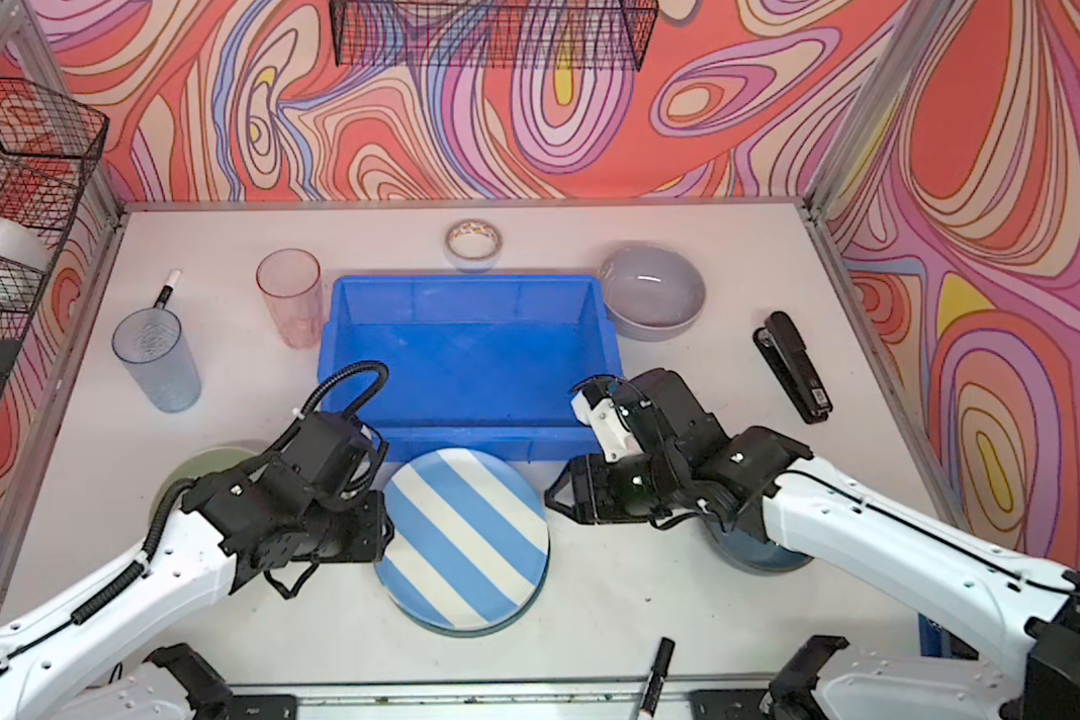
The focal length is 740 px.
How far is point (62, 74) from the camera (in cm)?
106.7
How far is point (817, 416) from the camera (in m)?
0.98
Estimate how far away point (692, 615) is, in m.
0.83
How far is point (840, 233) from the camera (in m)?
1.25
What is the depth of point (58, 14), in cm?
100.8
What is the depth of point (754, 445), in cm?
61.2
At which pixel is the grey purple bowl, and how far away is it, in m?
(660, 291), 1.100 m
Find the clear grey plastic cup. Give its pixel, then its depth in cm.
(150, 344), 97.9 cm
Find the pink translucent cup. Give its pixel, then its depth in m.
(289, 279), 0.970 m
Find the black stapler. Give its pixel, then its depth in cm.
(780, 341), 101.1 cm
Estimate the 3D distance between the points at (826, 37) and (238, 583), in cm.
105.2
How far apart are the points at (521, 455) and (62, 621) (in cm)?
59.3
